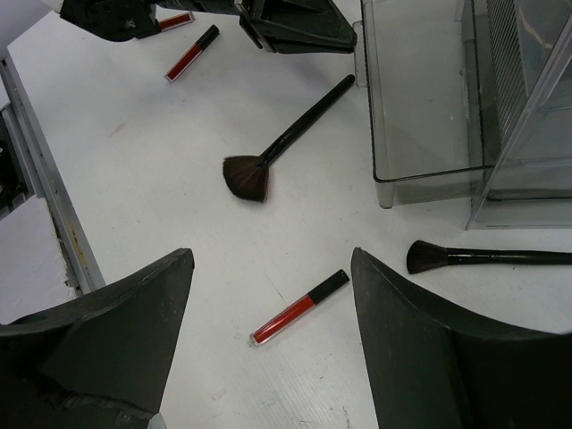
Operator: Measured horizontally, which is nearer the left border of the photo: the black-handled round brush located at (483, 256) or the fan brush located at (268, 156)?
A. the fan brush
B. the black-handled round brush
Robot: A.
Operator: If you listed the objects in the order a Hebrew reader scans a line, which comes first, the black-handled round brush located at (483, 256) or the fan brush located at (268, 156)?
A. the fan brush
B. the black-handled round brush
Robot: B.
